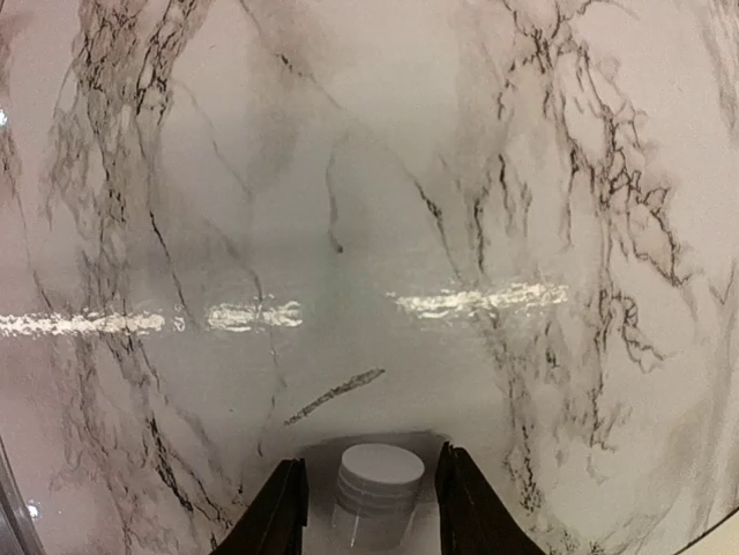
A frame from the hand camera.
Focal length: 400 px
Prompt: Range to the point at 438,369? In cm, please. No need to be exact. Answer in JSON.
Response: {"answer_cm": 10}

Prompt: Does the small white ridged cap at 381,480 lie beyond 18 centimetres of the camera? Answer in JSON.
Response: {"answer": false}

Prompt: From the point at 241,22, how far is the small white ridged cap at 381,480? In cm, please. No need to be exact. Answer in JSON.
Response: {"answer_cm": 12}

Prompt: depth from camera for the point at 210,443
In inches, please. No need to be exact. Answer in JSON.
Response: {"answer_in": 4}

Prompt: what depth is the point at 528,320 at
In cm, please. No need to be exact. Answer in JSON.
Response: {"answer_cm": 10}

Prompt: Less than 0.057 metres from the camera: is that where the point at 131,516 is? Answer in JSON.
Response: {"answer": false}

